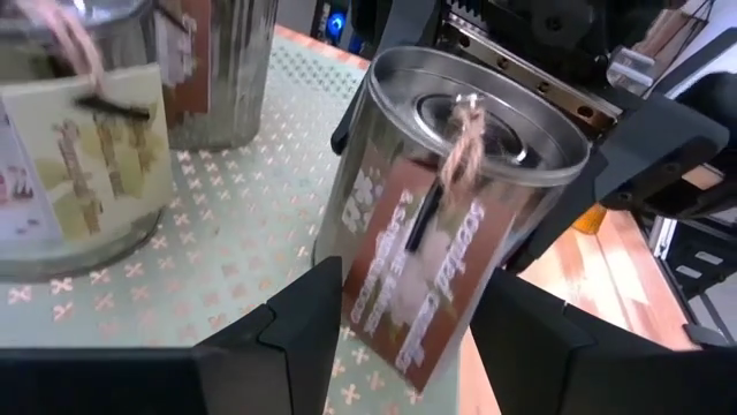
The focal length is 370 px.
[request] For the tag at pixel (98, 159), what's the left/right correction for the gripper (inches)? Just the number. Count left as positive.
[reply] 3.2
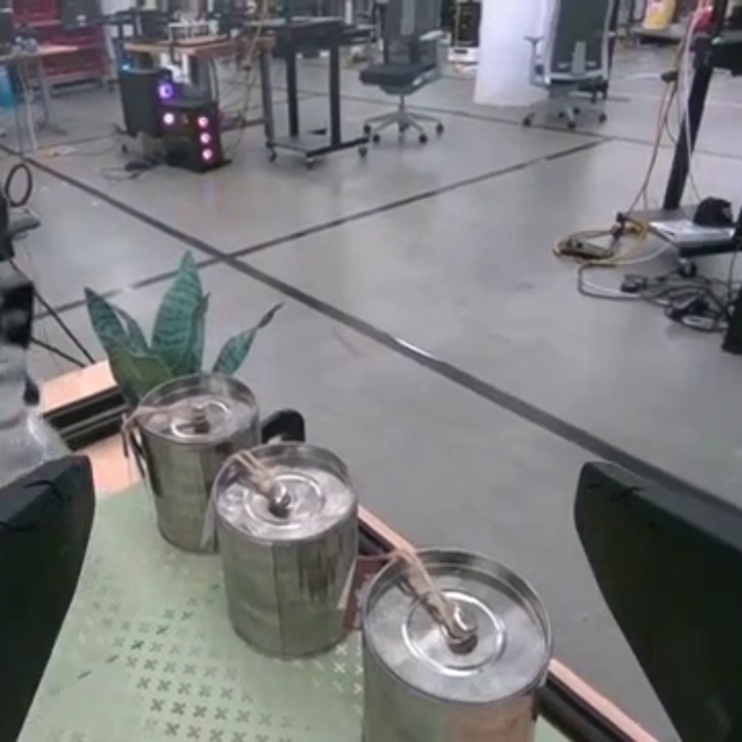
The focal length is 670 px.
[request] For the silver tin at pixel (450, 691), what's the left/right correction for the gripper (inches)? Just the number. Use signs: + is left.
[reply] -2.2
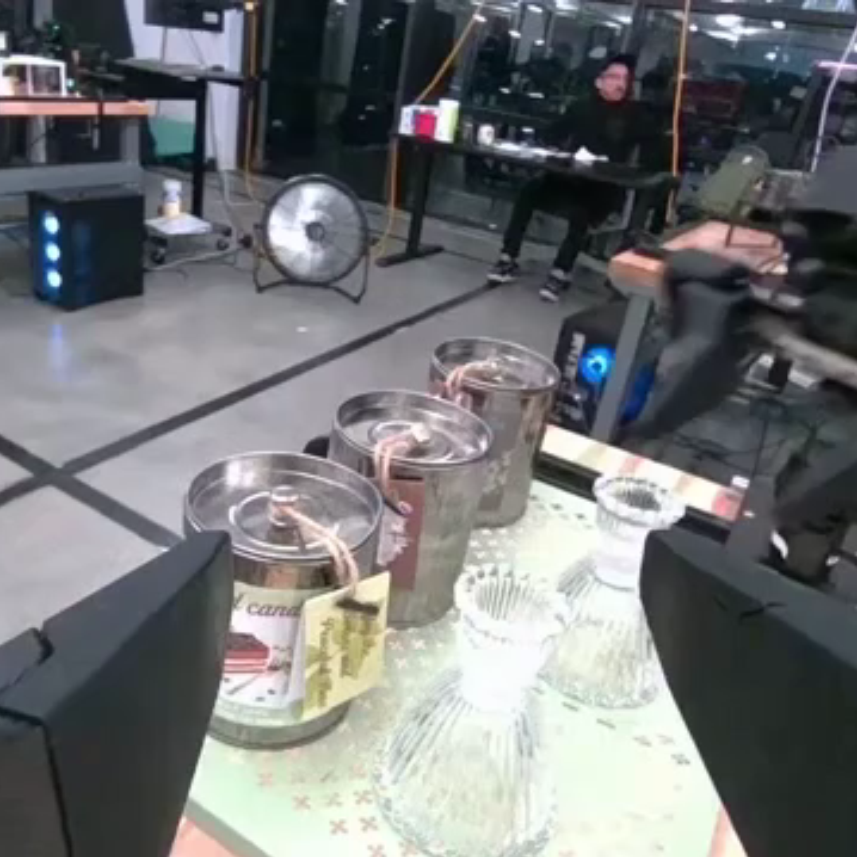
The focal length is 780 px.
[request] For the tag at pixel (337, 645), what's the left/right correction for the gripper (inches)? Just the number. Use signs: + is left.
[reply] 0.9
